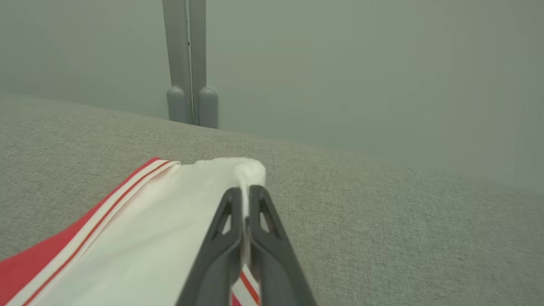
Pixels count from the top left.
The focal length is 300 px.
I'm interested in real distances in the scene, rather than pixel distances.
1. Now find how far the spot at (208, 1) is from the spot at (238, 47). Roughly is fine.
9 cm.
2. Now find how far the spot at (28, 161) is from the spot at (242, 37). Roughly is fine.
41 cm.
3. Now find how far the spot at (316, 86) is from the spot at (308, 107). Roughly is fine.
5 cm.
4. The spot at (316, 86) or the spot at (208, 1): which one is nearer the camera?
The spot at (208, 1).
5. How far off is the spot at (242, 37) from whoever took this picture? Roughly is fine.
54 cm.
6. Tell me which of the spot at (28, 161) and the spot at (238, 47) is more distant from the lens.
The spot at (238, 47).
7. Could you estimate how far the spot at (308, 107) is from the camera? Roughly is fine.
61 cm.
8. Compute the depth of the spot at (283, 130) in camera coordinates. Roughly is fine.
65 cm.
